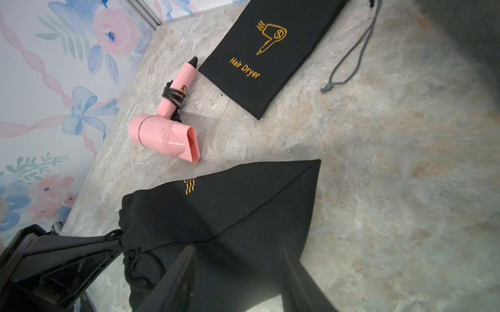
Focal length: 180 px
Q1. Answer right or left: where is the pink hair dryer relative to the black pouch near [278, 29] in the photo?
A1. left

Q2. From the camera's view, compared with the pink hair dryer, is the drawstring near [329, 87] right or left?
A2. right

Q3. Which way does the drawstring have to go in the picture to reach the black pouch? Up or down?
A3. up

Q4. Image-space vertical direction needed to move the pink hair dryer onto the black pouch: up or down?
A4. up

